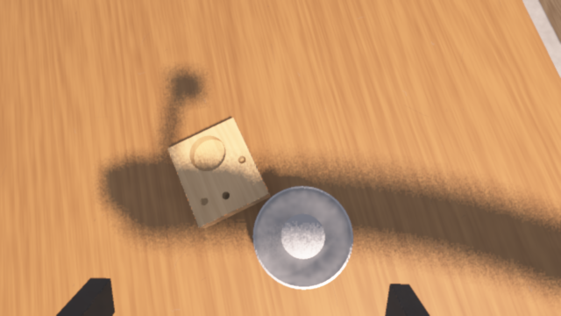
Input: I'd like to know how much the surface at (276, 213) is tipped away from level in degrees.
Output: 55°
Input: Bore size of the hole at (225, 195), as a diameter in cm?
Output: 0.8 cm
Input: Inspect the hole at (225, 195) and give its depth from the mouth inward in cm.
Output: 1.4 cm
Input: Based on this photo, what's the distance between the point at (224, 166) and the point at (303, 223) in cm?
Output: 10.0 cm
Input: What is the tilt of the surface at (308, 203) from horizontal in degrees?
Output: 54°
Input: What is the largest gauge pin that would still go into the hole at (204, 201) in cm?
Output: 0.8 cm
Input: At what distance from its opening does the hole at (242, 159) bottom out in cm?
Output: 1.0 cm
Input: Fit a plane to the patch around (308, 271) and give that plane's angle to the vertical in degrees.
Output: 35°
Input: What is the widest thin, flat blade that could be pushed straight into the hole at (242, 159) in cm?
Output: 0.8 cm
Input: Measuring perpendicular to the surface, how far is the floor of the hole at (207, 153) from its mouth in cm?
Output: 1.5 cm
